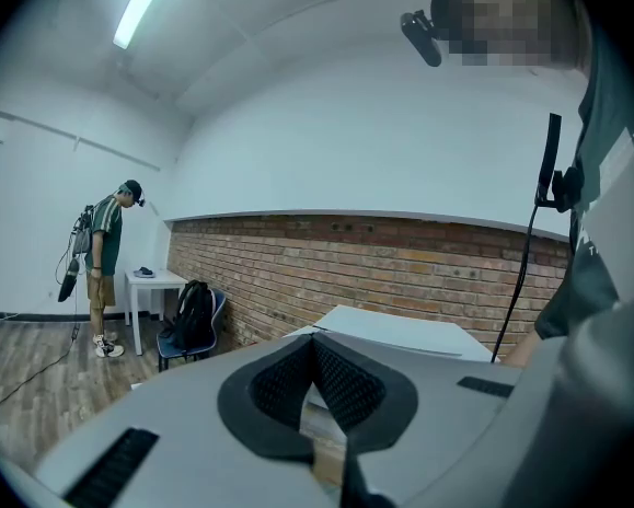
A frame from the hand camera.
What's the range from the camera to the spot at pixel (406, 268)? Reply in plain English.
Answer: Looking through the camera, the spot at pixel (406, 268) is about 30.1 inches away.
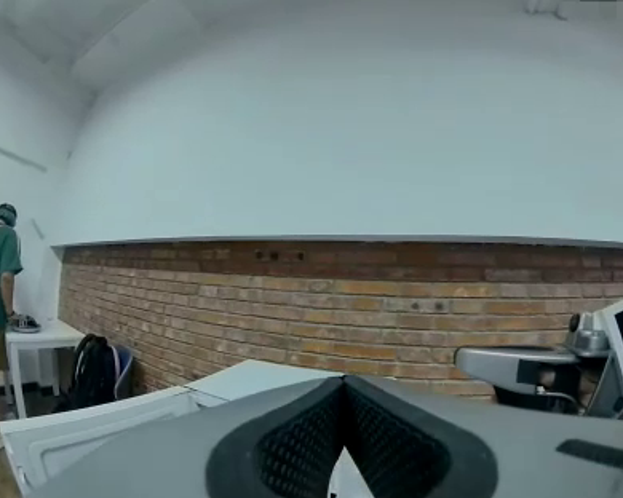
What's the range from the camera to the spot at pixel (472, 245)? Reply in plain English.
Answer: Looking through the camera, the spot at pixel (472, 245) is about 30.2 inches away.
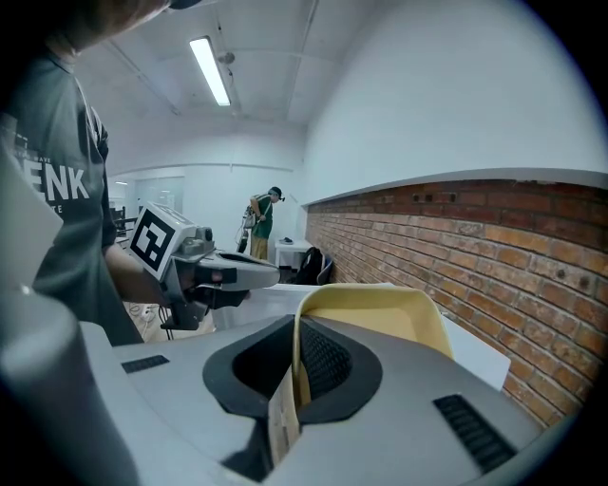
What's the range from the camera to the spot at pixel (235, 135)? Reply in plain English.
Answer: Looking through the camera, the spot at pixel (235, 135) is about 88.6 inches away.
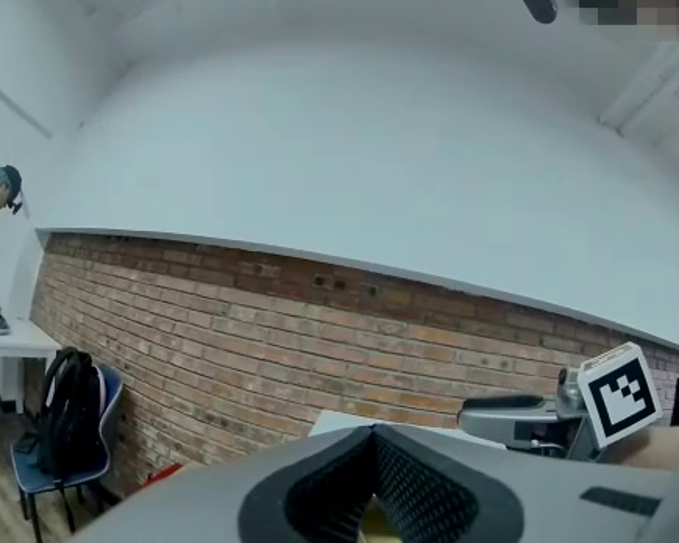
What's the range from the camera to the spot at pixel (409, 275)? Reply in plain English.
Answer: Looking through the camera, the spot at pixel (409, 275) is about 28.7 inches away.
